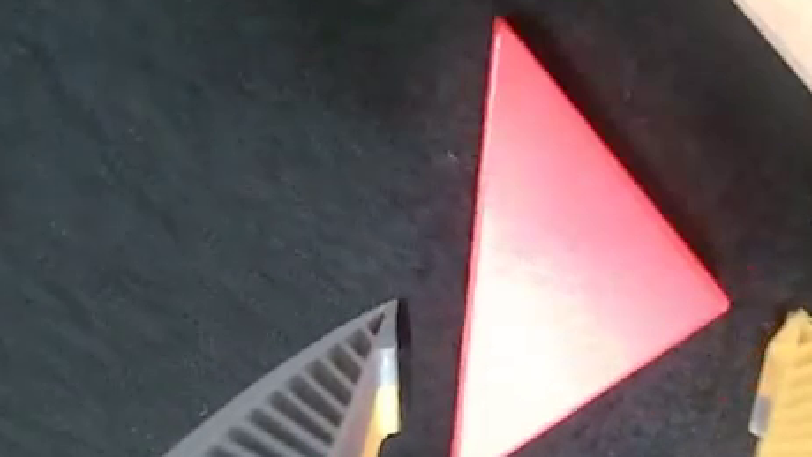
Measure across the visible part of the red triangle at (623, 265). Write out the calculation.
True size ≈ 4.4 cm
Edge pixels: (471, 251), (708, 274)
Size in pixels = √((708 − 471)² + (274 − 251)²) = 238 px
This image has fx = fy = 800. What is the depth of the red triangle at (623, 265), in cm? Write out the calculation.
Depth = focal length × true size / size in pixels = 800 × 4.4 / 238 = 14.8 cm
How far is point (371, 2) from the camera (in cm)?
13.3
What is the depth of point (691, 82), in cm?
14.1
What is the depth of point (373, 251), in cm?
15.1
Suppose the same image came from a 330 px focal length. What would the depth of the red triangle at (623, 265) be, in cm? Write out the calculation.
Depth = focal length × true size / size in pixels = 330 × 4.4 / 238 = 6.1 cm
